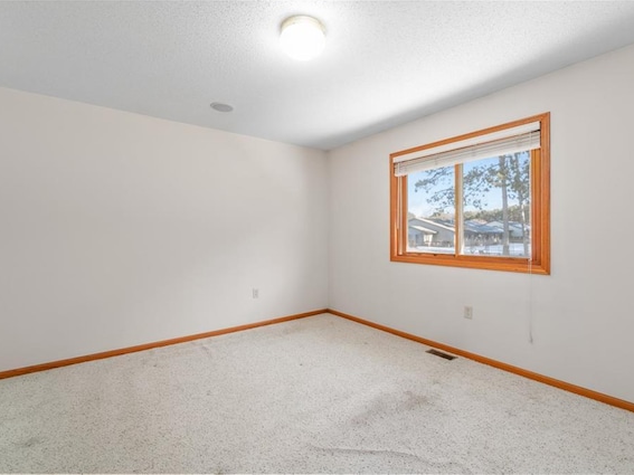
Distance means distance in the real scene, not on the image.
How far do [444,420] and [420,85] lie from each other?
7.99 feet

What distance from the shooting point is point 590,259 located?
215 centimetres

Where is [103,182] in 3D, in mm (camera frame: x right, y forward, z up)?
(-2006, 3076, 517)

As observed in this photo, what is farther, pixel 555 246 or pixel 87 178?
pixel 87 178

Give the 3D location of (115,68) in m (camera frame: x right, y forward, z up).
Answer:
(-1.46, 2.38, 1.23)

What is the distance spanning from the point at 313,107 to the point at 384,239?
1668mm

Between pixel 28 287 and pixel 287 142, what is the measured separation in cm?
301

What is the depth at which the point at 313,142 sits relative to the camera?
422 centimetres

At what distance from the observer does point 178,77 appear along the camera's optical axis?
8.19ft

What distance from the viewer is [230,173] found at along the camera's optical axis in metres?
3.82

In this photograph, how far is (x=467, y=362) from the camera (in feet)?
9.06

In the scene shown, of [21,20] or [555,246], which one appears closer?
[21,20]

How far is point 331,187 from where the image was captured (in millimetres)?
4607

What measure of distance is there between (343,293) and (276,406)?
2.36 meters

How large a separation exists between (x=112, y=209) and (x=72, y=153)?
0.57 metres

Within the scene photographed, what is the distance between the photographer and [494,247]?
2.82 metres

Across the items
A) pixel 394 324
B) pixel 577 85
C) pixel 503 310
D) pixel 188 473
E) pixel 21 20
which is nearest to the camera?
pixel 188 473

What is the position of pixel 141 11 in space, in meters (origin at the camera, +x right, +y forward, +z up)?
(-0.96, 1.77, 1.23)

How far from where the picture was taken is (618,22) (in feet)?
5.86

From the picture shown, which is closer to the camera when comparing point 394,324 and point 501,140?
point 501,140

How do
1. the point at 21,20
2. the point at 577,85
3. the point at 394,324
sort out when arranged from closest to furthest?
the point at 21,20, the point at 577,85, the point at 394,324

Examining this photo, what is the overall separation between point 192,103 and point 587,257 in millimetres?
3414

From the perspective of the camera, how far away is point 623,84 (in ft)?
6.58
